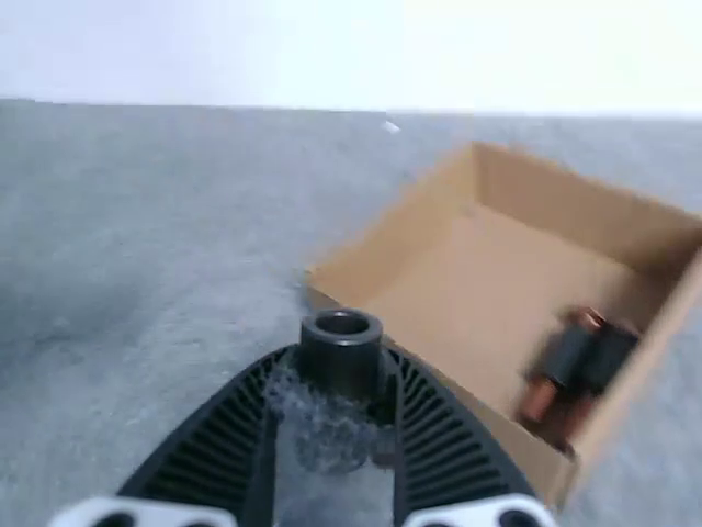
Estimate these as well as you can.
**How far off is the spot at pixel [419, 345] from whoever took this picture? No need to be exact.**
27 cm

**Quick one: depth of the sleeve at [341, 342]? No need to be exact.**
10 cm

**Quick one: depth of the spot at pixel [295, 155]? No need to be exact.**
44 cm

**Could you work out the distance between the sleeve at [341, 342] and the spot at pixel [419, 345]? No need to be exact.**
17 cm

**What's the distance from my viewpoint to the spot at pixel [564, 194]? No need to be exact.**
30 cm

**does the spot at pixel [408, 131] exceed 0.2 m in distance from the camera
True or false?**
True

